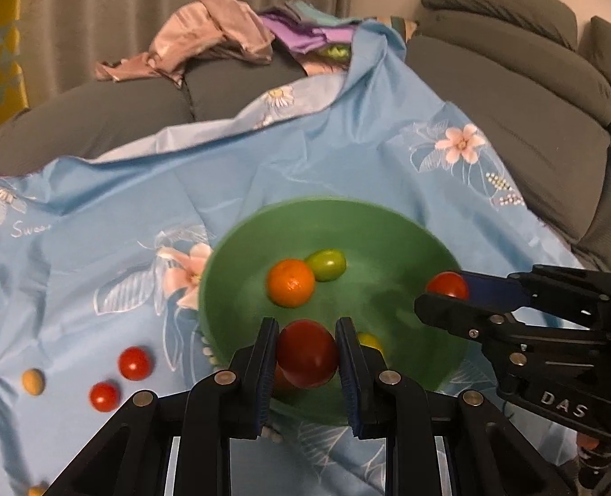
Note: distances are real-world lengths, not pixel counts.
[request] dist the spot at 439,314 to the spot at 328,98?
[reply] I'd say 0.518 m.
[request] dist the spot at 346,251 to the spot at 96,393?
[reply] I'd say 0.283 m.
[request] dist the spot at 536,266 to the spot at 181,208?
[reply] I'd say 0.400 m.
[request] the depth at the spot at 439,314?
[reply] The camera is 0.127 m from the spot at 439,314.
